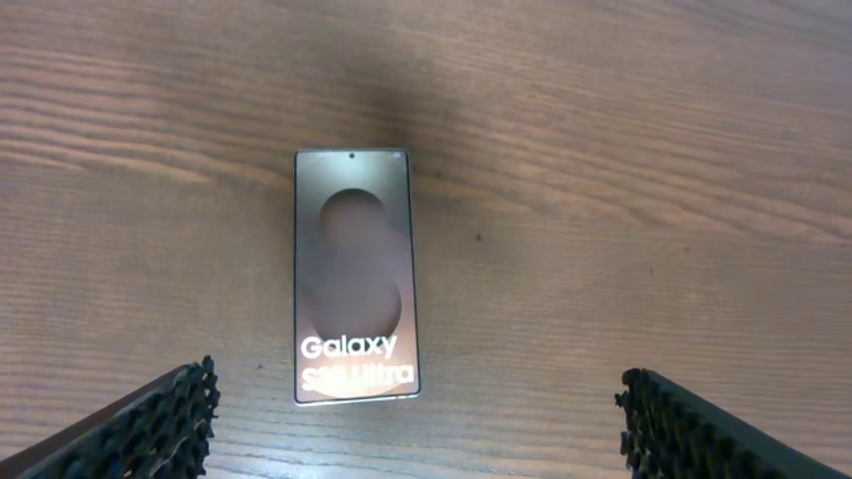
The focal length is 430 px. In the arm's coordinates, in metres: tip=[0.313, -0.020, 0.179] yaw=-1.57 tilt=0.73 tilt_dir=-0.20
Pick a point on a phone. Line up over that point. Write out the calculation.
Phone: pixel (356, 353)
Spot straight below the gripper: (373, 367)
Gap right in the picture ≈ -0.011 m
Gap up in the picture ≈ 0.009 m
Picture right, in the arm's axes = (cos(yaw), sin(yaw)) = (cos(-1.57), sin(-1.57)) = (0.001, -1.000)
Picture up, in the arm's axes = (-sin(yaw), cos(yaw)) = (1.000, 0.001)
Move = gap right × picture right + gap up × picture up = -0.011 × (0.001, -1.000) + 0.009 × (1.000, 0.001) = (0.009, 0.011) m
Target = tip + move = (0.313, -0.020) + (0.009, 0.011) = (0.322, -0.009) m
Length of the move = √(0.009² + 0.011²) = 0.014 m
Already lined up (within 0.02 m)? 0.014 < 0.02, so yes
